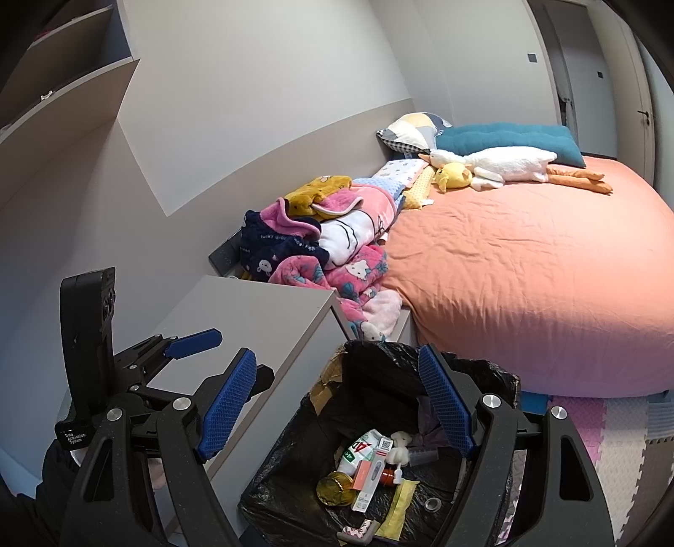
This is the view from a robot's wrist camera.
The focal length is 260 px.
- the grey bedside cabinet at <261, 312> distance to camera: 0.471 metres
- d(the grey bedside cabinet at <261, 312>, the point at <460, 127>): 1.904 metres
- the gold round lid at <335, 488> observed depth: 0.379 metres
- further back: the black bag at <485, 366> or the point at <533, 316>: the point at <533, 316>
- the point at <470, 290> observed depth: 0.700 metres
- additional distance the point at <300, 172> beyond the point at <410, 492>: 0.670 metres
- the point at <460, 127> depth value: 1.500 metres
